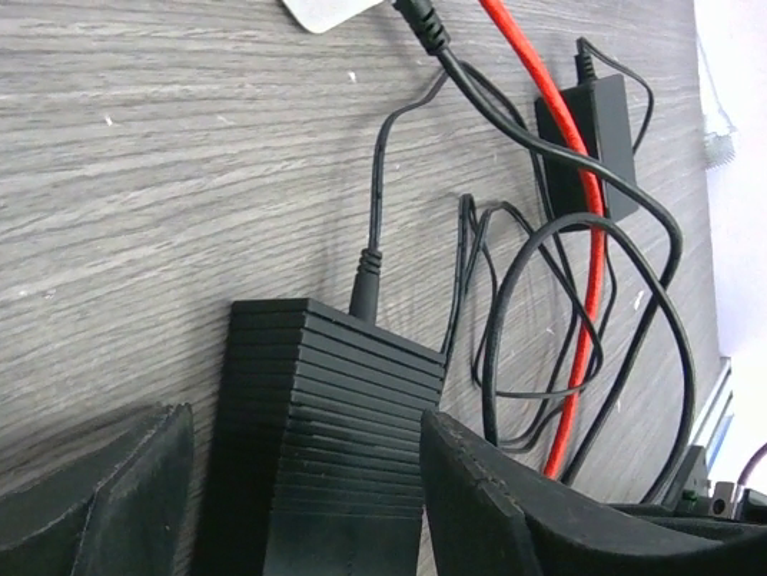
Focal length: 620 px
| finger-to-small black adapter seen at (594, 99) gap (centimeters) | 24.3 |
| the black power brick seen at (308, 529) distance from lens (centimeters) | 14.7 |
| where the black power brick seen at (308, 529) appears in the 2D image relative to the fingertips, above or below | below |
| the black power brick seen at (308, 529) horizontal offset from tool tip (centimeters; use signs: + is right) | +0.1 |
